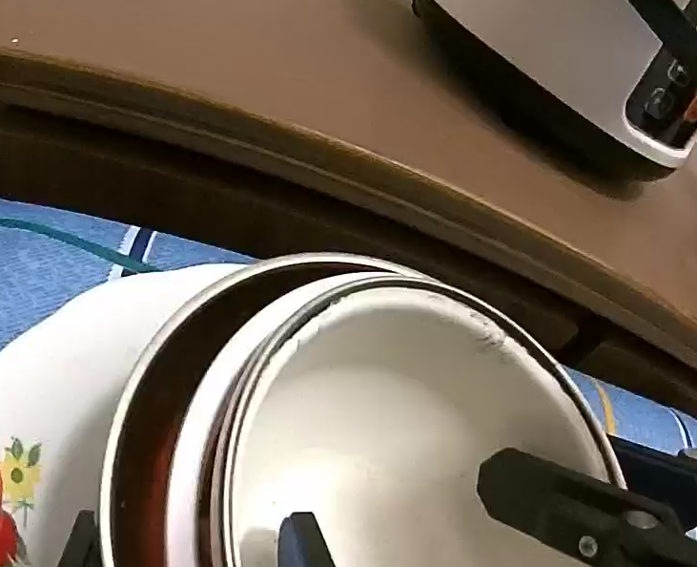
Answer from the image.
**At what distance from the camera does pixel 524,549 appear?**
14.5 centimeters.

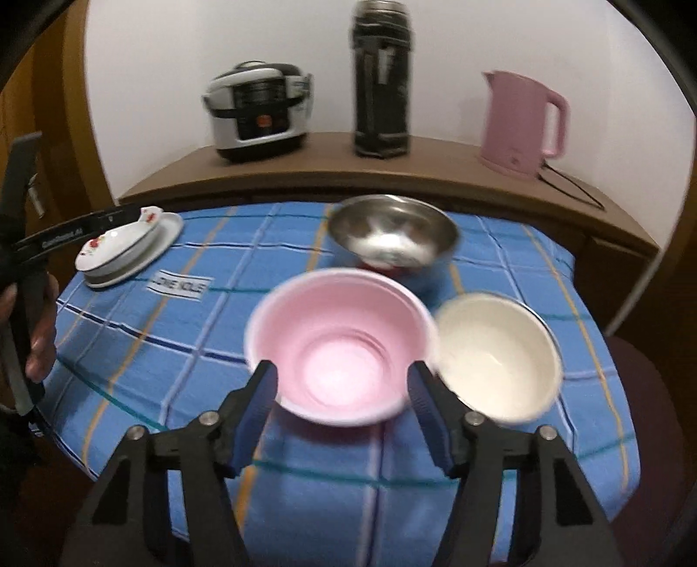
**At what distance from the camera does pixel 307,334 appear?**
19.7 centimeters.

